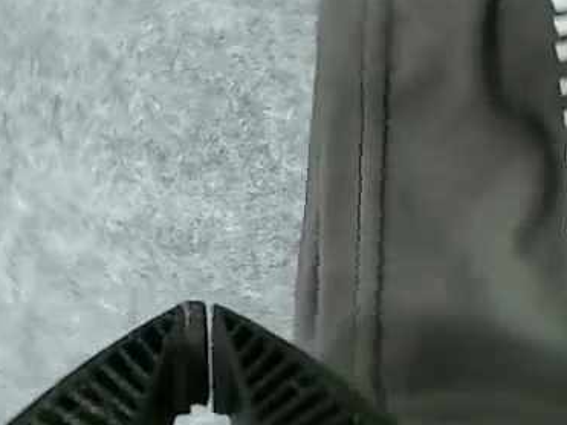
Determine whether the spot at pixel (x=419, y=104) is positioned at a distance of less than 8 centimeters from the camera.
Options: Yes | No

No

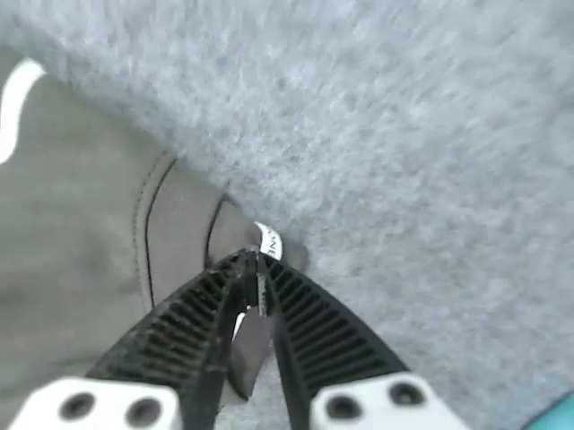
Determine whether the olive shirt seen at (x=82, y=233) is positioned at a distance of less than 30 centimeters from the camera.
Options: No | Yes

Yes

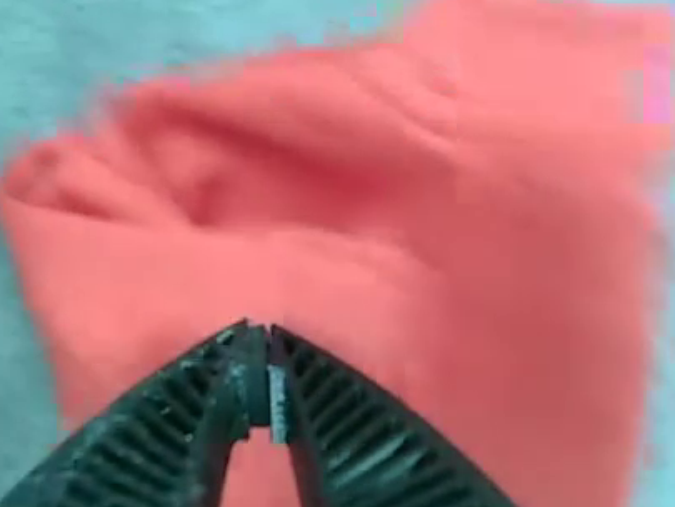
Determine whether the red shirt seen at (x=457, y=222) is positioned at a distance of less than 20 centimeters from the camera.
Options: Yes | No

Yes

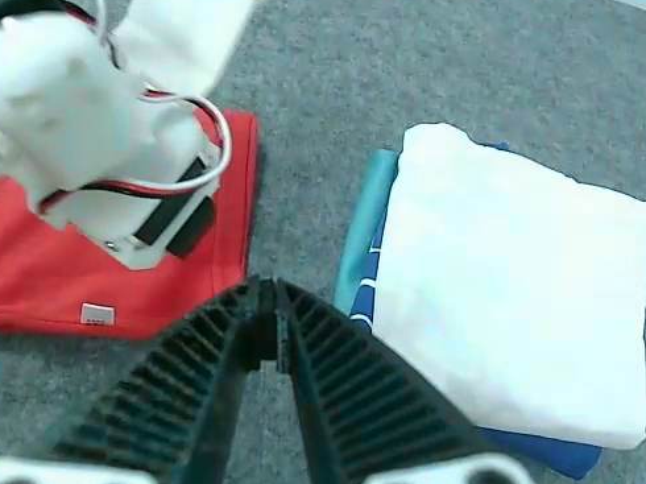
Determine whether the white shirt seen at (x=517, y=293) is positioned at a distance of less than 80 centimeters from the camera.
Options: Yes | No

Yes

